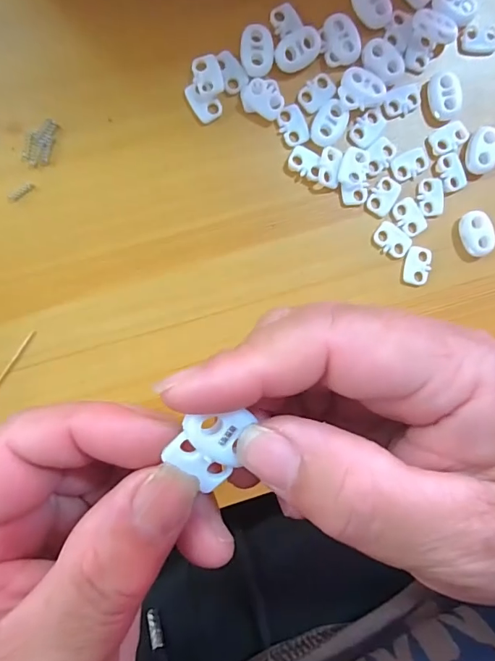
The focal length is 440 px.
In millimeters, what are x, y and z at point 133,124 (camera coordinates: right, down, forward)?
(-53, -95, 202)

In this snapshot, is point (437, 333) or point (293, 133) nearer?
point (437, 333)

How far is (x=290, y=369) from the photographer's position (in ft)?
0.320

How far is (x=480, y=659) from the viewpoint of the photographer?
152 mm

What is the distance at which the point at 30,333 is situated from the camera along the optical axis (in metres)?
0.202

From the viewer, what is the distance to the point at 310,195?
21.2 centimetres

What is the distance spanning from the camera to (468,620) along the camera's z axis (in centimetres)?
16.7

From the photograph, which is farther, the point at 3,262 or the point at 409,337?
the point at 3,262

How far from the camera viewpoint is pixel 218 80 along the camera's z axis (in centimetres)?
19.9

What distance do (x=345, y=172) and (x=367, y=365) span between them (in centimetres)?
14.1

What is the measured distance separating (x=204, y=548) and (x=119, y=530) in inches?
0.98

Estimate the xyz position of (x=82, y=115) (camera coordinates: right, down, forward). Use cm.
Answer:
(-7.5, -9.8, 20.0)

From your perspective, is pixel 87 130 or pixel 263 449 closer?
pixel 263 449

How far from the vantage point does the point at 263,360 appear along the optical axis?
0.097 m

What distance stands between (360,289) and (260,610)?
0.153 m

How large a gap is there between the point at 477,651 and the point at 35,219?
24.4 cm

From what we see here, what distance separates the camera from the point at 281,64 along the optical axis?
7.98 inches

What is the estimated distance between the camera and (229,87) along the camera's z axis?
0.670ft

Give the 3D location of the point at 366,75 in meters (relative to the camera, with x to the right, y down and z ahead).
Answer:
(0.055, -0.118, 0.204)

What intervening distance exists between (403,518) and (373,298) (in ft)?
0.457

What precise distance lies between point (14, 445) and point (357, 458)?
81 millimetres
